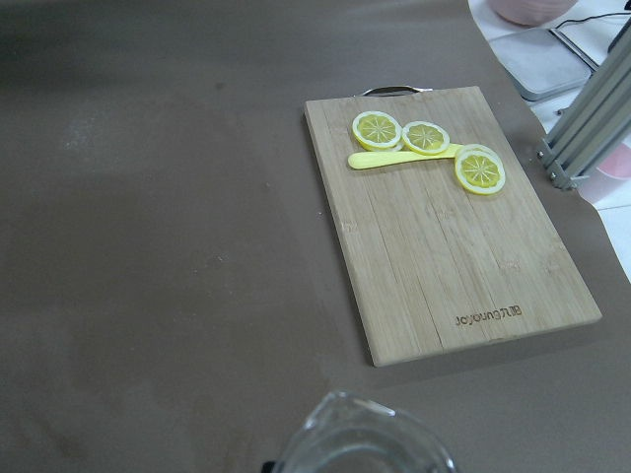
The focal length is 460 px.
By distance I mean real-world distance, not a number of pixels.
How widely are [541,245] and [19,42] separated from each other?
0.686 metres

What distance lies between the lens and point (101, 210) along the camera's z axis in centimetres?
47.5

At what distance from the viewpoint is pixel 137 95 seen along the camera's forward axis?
562 mm

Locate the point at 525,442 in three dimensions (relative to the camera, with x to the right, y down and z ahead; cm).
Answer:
(18.4, 18.4, 40.2)

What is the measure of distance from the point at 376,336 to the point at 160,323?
0.200m

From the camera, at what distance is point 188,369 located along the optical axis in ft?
1.327

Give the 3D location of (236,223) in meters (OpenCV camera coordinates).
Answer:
(-0.086, -0.013, 0.485)

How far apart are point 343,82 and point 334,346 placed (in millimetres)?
361

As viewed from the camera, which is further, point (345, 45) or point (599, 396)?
point (345, 45)

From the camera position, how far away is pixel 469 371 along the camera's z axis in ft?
1.408

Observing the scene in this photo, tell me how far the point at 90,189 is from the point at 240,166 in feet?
0.529

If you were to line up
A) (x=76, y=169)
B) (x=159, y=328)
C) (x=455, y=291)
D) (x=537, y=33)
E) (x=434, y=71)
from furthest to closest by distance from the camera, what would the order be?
(x=537, y=33), (x=434, y=71), (x=76, y=169), (x=455, y=291), (x=159, y=328)

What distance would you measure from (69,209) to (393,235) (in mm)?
338

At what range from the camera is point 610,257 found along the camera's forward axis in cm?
50.8

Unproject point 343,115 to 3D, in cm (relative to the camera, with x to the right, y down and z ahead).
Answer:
(3.3, -14.6, 55.6)

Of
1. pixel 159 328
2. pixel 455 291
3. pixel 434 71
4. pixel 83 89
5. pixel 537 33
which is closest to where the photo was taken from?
pixel 159 328

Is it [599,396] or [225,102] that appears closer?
[599,396]

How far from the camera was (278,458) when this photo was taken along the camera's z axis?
37.7cm

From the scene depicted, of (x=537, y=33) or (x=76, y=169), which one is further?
(x=537, y=33)

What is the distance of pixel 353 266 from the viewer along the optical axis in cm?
45.5

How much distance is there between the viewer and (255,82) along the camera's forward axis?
23.44 inches

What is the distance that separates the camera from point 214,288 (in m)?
0.446

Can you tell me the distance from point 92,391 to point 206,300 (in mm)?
122
